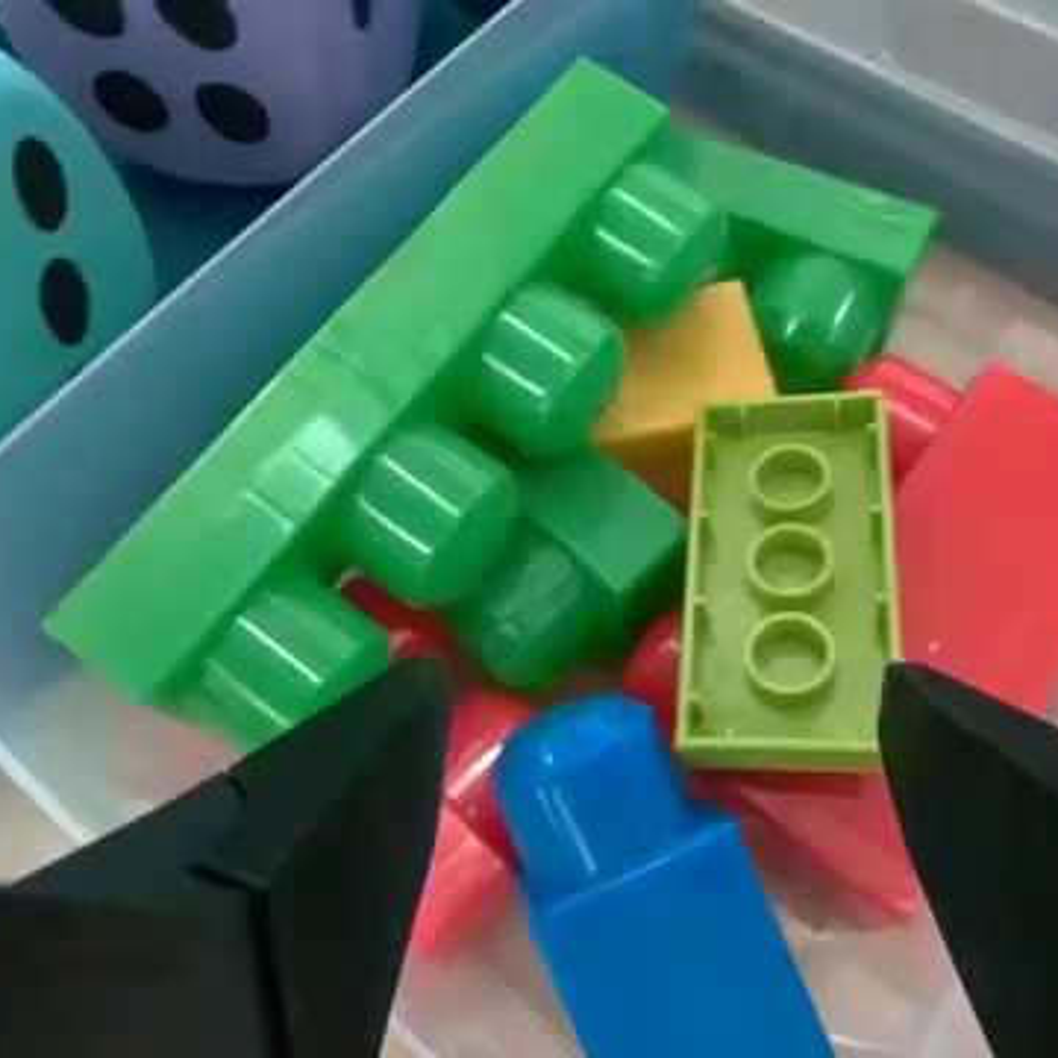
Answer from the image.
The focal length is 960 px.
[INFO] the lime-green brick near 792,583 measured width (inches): 1.3
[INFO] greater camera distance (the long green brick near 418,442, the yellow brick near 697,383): yellow brick
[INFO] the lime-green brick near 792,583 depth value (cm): 15.3
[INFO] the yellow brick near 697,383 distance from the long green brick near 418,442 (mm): 57
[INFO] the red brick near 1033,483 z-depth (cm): 16.7
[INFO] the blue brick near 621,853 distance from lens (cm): 13.8
